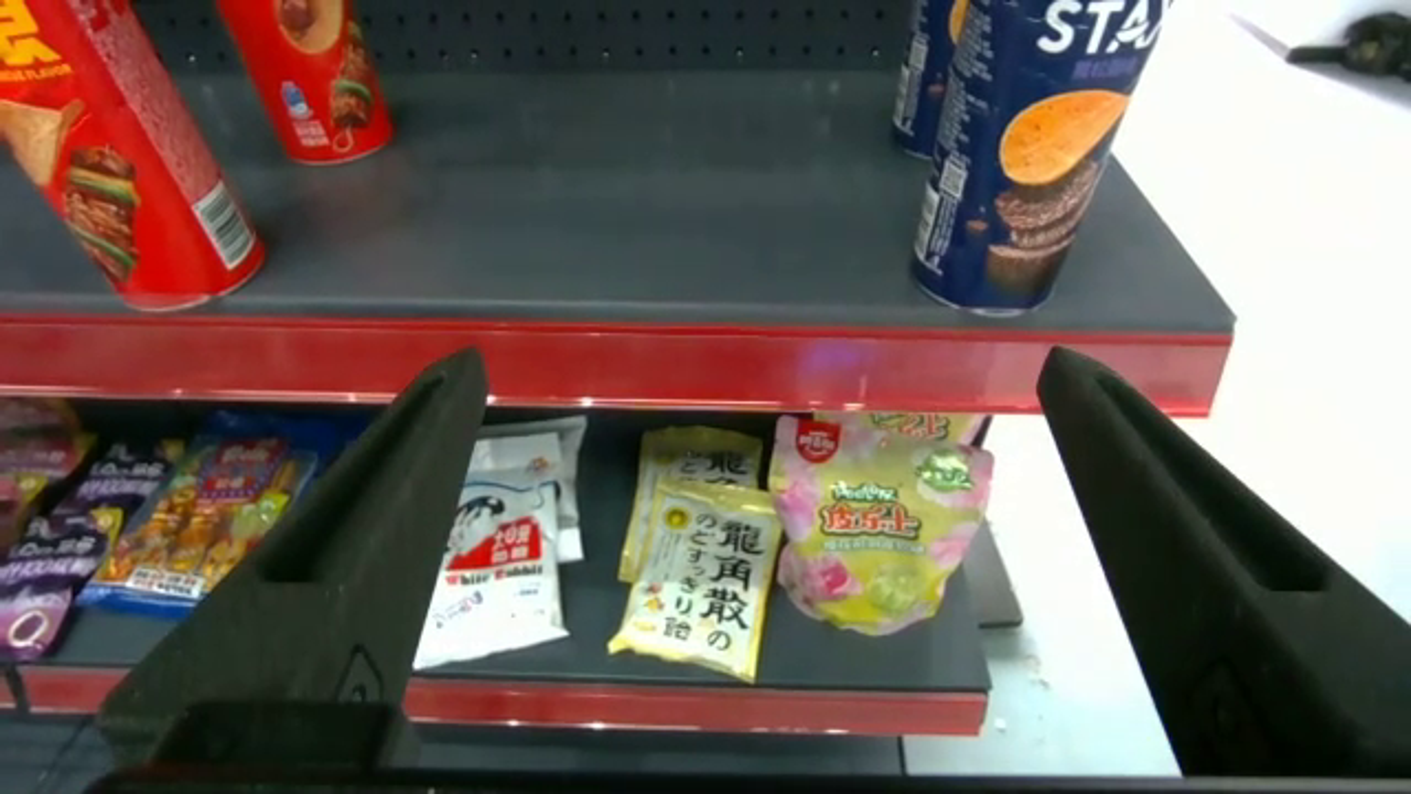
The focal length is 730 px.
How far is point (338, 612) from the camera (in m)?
0.08
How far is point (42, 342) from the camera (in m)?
0.34
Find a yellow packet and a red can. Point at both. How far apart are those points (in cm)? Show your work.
Yellow packet: at (693, 620), depth ≈ 66.5 cm
Red can: at (305, 56), depth ≈ 40.3 cm
Offset in the image plane ≈ 45.0 cm
Depth offset = 66.5 - 40.3 = 26.2 cm
Total distance = √(offset in the image plane² + depth offset²) = √(45.0² + 26.2²) = 52.1 cm
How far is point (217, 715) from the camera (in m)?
0.06
